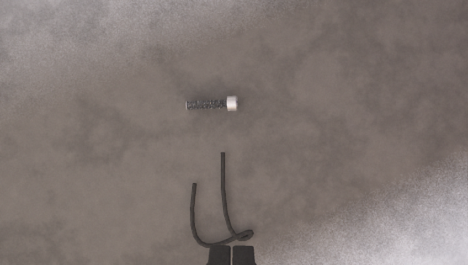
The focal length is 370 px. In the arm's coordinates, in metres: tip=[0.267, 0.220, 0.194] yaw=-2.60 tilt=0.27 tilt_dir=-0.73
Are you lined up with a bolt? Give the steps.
Bolt: at (214, 104)
Where the gripper would land: (251, 170)
Error right in the picture ≈ -0.039 m
Error up in the picture ≈ 0.070 m
Picture right, in the arm's axes = (cos(yaw), sin(yaw)) = (cos(-2.60), sin(-2.60)) = (-0.857, -0.516)
Picture up, in the arm's axes = (-sin(yaw), cos(yaw)) = (0.516, -0.857)
Move = error right * picture right + error up * picture up = -0.039 * (-0.857, -0.516) + 0.070 * (0.516, -0.857) = (0.070, -0.040) m
Target = tip + move = (0.267, 0.220) + (0.070, -0.040) = (0.337, 0.180) m
Length of the move = sqrt(0.070^2 + (-0.040)^2) = 0.081 m
Lined up (within 0.02 m)? 0.081 >= 0.02, so no
